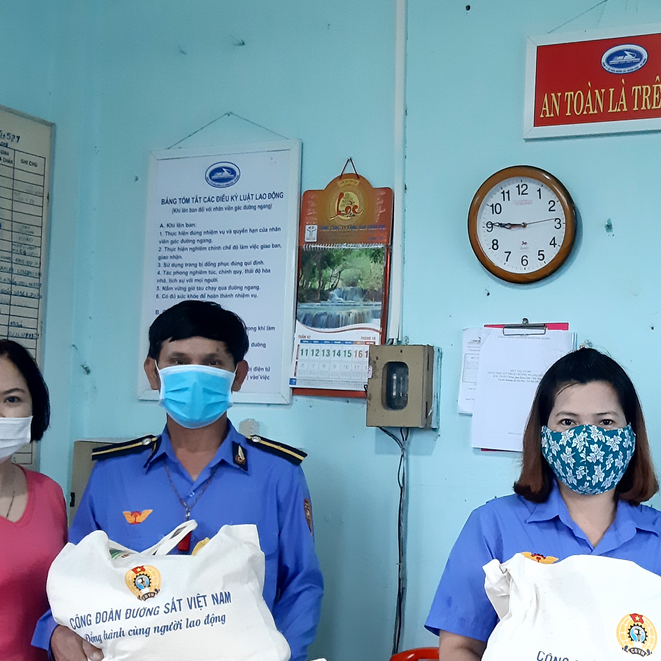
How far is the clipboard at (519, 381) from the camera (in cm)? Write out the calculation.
Edges: (519, 325), (519, 451)
Physical size ≈ 30.6 cm
Size in the image = 451 - 325 = 126 px
Focal length ≈ 1130 px
Depth = focal length · physical size / size in the image = 1130 · 30.6 / 126 = 274.4 cm
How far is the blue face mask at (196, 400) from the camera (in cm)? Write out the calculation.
Edges: (159, 395), (231, 395)
Physical size ≈ 12.8 cm
Size in the image = 231 - 159 = 72 px
Depth = focal length · physical size / size in the image = 1130 · 12.8 / 72 = 200.9 cm
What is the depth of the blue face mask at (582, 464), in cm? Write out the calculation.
Edges: (541, 448), (634, 448)
Physical size ≈ 15.0 cm
Size in the image = 634 - 541 = 93 px
Depth = focal length · physical size / size in the image = 1130 · 15.0 / 93 = 182.3 cm
